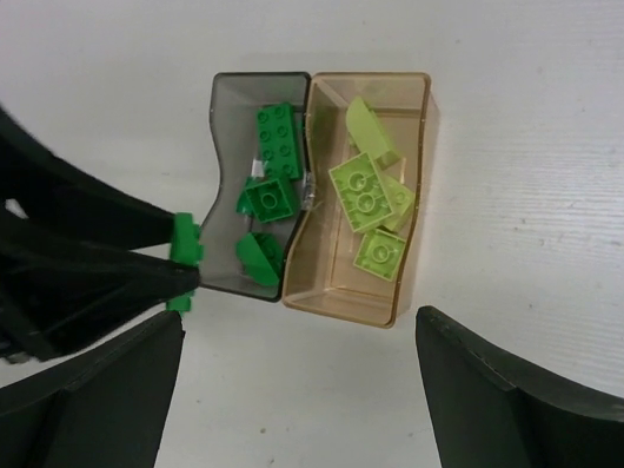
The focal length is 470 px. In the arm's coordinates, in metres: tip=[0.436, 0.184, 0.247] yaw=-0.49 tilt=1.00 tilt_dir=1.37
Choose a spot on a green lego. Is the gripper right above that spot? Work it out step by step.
Green lego: pixel (380, 251)
Spot straight below the gripper: (425, 299)
Offset right in the image ≈ -0.027 m
Offset up in the image ≈ 0.036 m
Image right, in the arm's axes = (cos(yaw), sin(yaw)) = (cos(-0.49), sin(-0.49)) = (0.882, -0.471)
Image up, in the arm's axes = (-sin(yaw), cos(yaw)) = (0.471, 0.882)
Move = offset right * image right + offset up * image up = -0.027 * (0.882, -0.471) + 0.036 * (0.471, 0.882) = (-0.007, 0.044) m
New position = tip + move = (0.436, 0.184) + (-0.007, 0.044) = (0.429, 0.228) m
Distance to move = sqrt((-0.007)^2 + 0.044^2) = 0.045 m
Lined up (within 0.02 m)? 0.045 >= 0.02, so no
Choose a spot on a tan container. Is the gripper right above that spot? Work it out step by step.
Tan container: pixel (324, 283)
Spot straight below the gripper: (425, 299)
Offset right in the image ≈ -0.081 m
Offset up in the image ≈ 0.014 m
Image right, in the arm's axes = (cos(yaw), sin(yaw)) = (cos(-0.49), sin(-0.49)) = (0.882, -0.471)
Image up, in the arm's axes = (-sin(yaw), cos(yaw)) = (0.471, 0.882)
Move = offset right * image right + offset up * image up = -0.081 * (0.882, -0.471) + 0.014 * (0.471, 0.882) = (-0.065, 0.050) m
New position = tip + move = (0.436, 0.184) + (-0.065, 0.050) = (0.371, 0.234) m
Distance to move = sqrt((-0.065)^2 + 0.050^2) = 0.082 m
Lined up (within 0.02 m)? 0.082 >= 0.02, so no
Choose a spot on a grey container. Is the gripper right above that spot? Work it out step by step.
Grey container: pixel (239, 92)
Spot straight below the gripper: (425, 299)
Offset right in the image ≈ -0.130 m
Offset up in the image ≈ 0.163 m
Image right, in the arm's axes = (cos(yaw), sin(yaw)) = (cos(-0.49), sin(-0.49)) = (0.882, -0.471)
Image up, in the arm's axes = (-sin(yaw), cos(yaw)) = (0.471, 0.882)
Move = offset right * image right + offset up * image up = -0.130 * (0.882, -0.471) + 0.163 * (0.471, 0.882) = (-0.038, 0.205) m
New position = tip + move = (0.436, 0.184) + (-0.038, 0.205) = (0.398, 0.389) m
Distance to move = sqrt((-0.038)^2 + 0.205^2) = 0.208 m
Lined up (within 0.02 m)? 0.208 >= 0.02, so no
